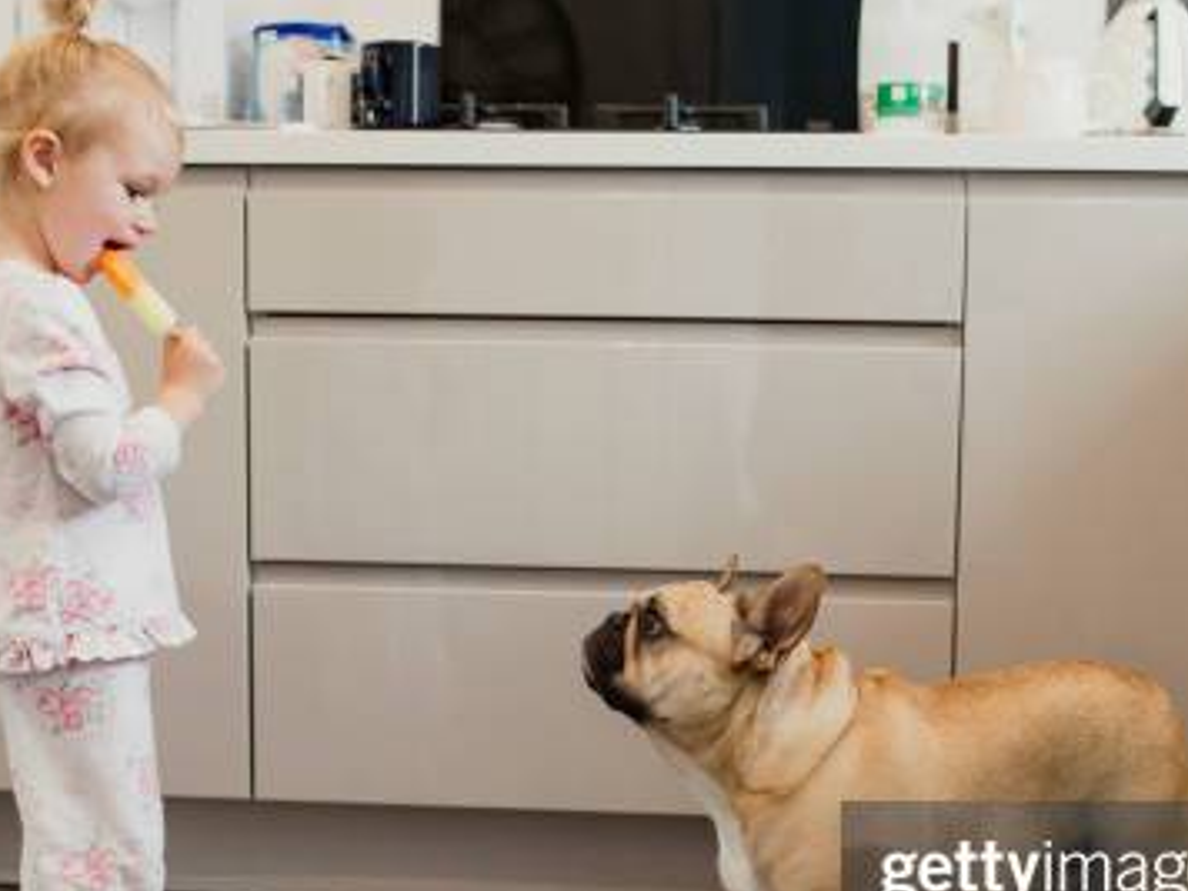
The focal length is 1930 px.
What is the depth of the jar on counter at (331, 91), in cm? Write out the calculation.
Opposite edges: (327, 53), (327, 130)
Physical span ≈ 11.9 cm
Apparent span = 130 − 53 = 77 px
Depth = focal length × physical span ÷ apparent span = 1930 × 11.9 ÷ 77 = 298.3 cm
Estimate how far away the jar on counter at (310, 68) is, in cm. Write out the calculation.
Opposite edges: (303, 21), (303, 126)
Physical span ≈ 16.3 cm
Apparent span = 126 − 21 = 105 px
Depth = focal length × physical span ÷ apparent span = 1930 × 16.3 ÷ 105 = 299.6 cm
